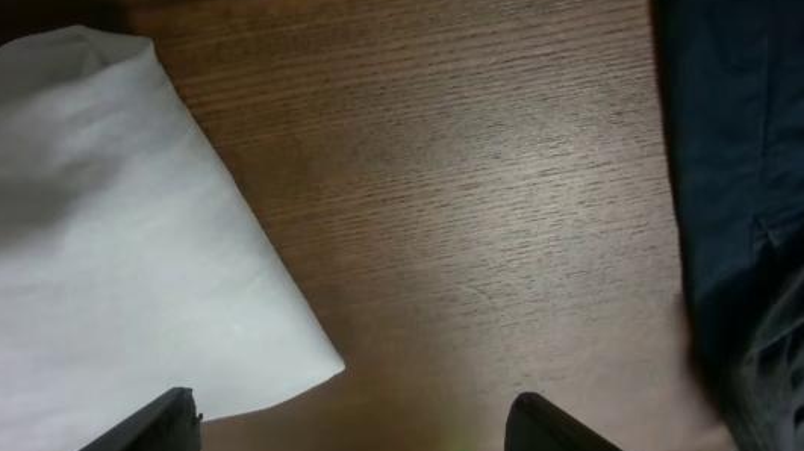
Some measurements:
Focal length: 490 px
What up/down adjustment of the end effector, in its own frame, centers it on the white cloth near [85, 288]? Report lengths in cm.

down: 2.0

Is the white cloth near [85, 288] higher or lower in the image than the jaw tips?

higher

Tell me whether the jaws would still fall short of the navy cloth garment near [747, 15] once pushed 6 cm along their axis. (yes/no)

yes

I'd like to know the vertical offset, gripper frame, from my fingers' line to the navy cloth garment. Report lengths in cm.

up: 7.1

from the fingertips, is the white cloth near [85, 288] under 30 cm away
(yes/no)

yes

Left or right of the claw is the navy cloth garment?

right

